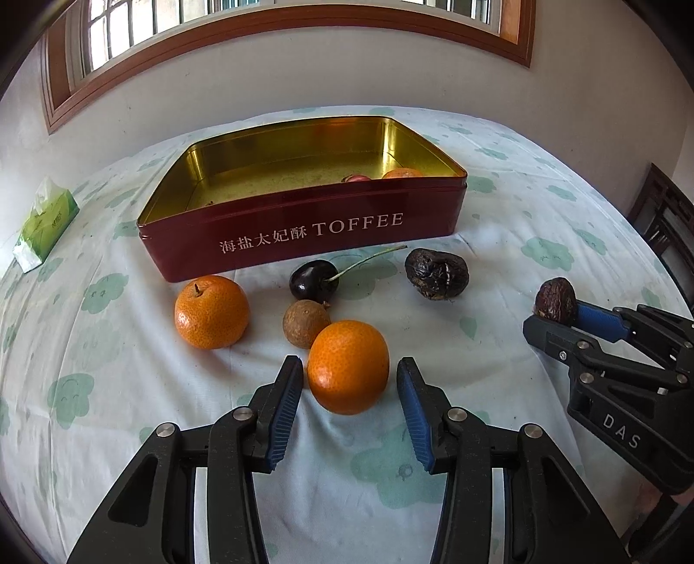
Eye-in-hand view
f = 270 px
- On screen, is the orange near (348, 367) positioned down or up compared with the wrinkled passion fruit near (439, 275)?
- down
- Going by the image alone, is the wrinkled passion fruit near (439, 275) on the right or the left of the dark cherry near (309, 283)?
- right
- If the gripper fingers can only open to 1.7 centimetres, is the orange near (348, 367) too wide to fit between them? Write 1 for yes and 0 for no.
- 1
